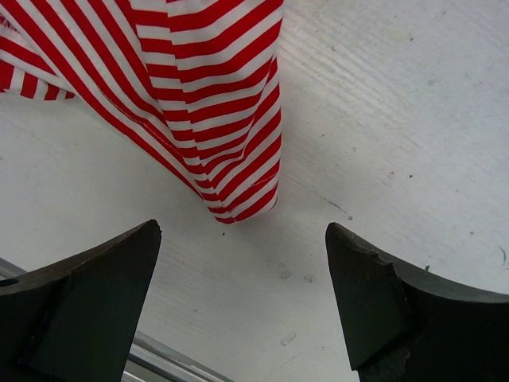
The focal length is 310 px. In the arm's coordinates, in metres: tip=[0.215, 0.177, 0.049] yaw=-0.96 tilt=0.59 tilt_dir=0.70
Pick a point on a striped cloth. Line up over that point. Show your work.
Striped cloth: at (149, 51)
Going straight down, the gripper lands at: (246, 210)
Error right in the picture ≈ -0.035 m
Error up in the picture ≈ 0.078 m
Picture right, in the arm's axes = (cos(yaw), sin(yaw)) = (cos(-0.96), sin(-0.96)) = (0.574, -0.819)
Picture up, in the arm's axes = (-sin(yaw), cos(yaw)) = (0.819, 0.574)
Move = error right × picture right + error up × picture up = -0.035 × (0.574, -0.819) + 0.078 × (0.819, 0.574) = (0.044, 0.073) m
Target = tip + move = (0.215, 0.177) + (0.044, 0.073) = (0.259, 0.250) m
Distance to move = √(0.044² + 0.073²) = 0.085 m
Lined up before moving (within 0.02 m)? 0.085 ≥ 0.02, so no
